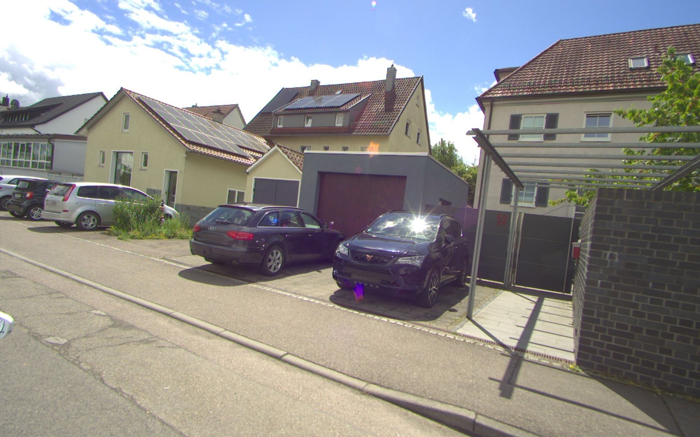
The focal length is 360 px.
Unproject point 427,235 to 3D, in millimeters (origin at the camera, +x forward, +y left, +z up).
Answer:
(7666, -1611, -145)

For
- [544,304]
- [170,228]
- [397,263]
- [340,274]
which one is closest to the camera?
[397,263]

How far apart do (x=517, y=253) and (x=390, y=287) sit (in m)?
5.39

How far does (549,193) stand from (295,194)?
1111 cm

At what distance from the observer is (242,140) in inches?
886

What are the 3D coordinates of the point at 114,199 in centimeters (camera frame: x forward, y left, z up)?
(1165, 768, 91)

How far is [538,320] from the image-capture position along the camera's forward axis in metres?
6.06

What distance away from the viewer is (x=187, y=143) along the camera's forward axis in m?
16.5

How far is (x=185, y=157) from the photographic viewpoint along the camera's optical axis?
54.1ft

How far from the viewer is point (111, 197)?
485 inches

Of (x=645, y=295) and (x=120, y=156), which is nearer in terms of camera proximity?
(x=645, y=295)

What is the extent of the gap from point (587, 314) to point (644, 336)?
53 cm

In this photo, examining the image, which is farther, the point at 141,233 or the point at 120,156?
the point at 120,156

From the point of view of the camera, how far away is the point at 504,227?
9.70 m

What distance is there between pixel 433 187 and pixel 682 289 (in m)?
7.77

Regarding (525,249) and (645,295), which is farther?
(525,249)

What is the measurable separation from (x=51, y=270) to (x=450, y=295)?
7.64m

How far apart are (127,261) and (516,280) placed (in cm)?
940

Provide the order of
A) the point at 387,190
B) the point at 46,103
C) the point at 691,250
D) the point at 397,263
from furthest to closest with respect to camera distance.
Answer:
the point at 46,103 > the point at 387,190 > the point at 397,263 > the point at 691,250

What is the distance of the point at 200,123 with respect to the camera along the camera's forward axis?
810 inches

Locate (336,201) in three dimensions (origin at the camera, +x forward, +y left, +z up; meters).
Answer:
(12.21, 0.50, 0.86)

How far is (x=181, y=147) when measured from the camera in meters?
16.8

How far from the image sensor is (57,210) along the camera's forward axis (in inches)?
444
